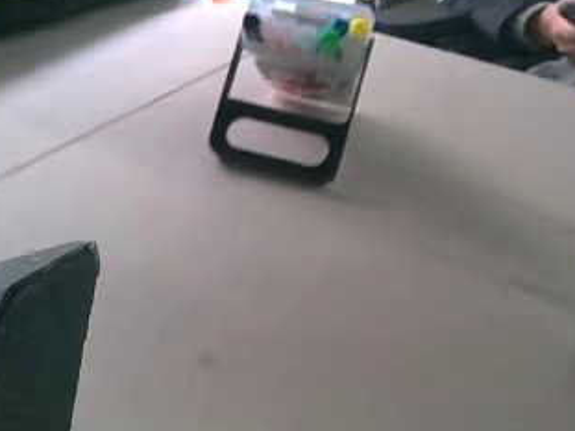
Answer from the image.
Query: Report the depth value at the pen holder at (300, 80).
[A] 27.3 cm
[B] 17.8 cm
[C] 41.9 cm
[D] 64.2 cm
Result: C
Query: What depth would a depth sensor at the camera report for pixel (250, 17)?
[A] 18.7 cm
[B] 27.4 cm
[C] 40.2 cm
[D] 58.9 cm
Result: C
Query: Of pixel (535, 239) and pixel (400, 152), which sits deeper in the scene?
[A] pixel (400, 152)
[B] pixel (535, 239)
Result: A
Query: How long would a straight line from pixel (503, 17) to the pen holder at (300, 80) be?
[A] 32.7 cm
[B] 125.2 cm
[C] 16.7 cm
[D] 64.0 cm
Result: D
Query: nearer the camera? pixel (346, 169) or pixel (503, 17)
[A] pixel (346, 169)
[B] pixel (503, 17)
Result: A
